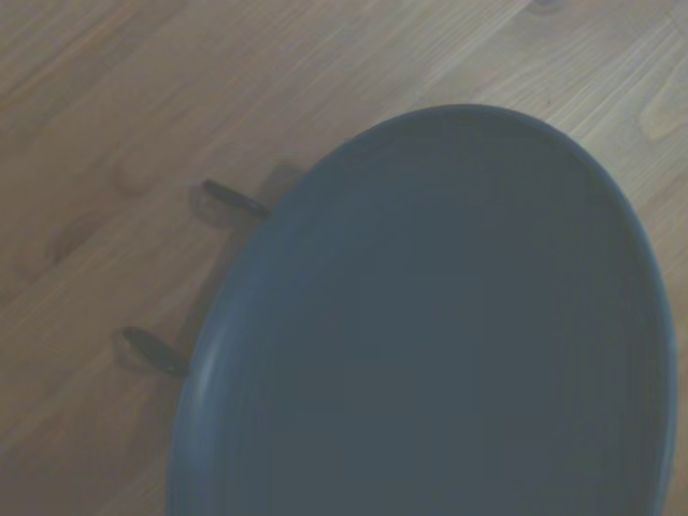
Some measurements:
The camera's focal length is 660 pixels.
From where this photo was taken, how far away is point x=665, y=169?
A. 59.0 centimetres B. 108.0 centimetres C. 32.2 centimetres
C

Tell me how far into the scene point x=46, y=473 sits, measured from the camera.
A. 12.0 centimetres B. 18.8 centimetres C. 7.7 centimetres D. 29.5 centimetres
D

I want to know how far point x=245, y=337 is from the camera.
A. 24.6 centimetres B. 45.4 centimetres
A

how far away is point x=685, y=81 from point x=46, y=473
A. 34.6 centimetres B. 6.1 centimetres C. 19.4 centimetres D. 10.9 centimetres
A

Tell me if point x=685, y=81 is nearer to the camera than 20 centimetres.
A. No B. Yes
A

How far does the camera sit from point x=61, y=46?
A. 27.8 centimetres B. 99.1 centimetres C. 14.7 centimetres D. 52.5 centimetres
A

